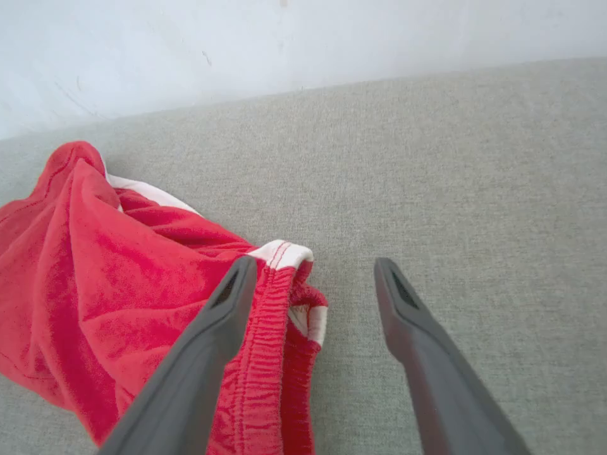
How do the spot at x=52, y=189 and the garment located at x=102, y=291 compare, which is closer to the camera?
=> the garment located at x=102, y=291
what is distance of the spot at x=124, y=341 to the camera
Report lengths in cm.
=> 15.6 cm
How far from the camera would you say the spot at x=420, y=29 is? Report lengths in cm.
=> 37.9 cm
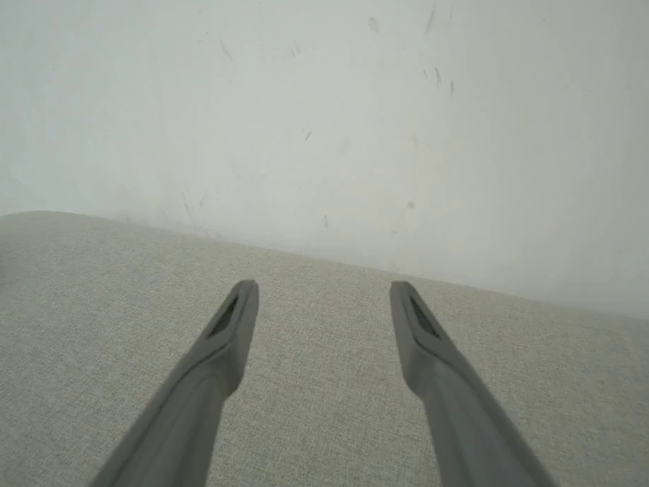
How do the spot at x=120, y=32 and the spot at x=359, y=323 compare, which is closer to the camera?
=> the spot at x=359, y=323
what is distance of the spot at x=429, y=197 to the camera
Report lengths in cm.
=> 47.5 cm
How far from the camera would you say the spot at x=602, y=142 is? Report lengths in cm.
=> 38.0 cm
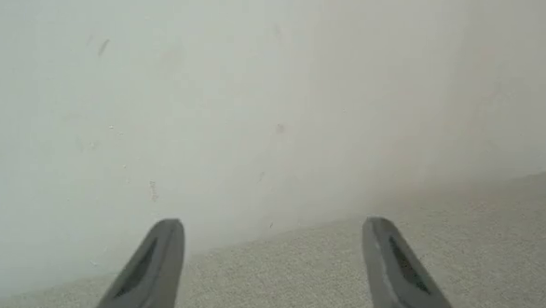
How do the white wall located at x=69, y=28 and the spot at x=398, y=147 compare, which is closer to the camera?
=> the white wall located at x=69, y=28
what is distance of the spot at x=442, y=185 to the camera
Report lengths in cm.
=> 58.3 cm
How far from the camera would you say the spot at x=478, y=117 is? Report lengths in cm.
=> 56.4 cm
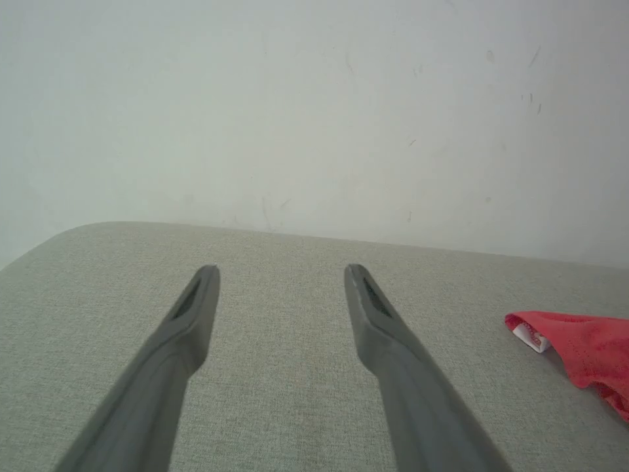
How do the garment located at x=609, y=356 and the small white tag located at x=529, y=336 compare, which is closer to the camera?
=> the garment
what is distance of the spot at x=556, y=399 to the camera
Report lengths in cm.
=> 23.8 cm
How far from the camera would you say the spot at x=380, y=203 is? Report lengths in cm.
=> 59.6 cm
